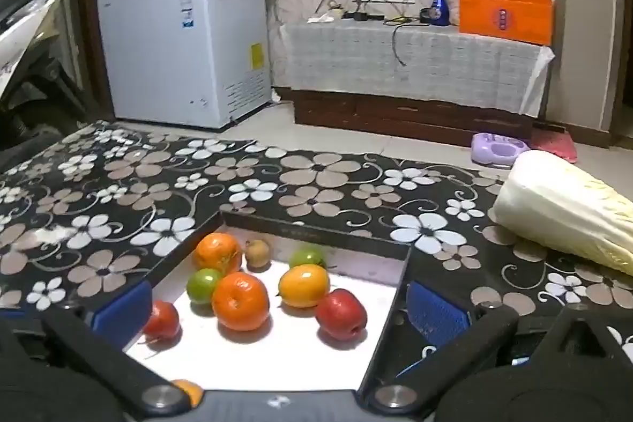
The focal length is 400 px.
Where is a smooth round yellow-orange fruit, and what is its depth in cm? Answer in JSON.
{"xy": [305, 284], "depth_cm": 28.1}
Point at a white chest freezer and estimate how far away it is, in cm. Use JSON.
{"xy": [183, 25], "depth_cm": 177.2}
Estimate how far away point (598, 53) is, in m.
1.430
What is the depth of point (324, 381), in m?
0.233
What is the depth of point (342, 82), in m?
1.793
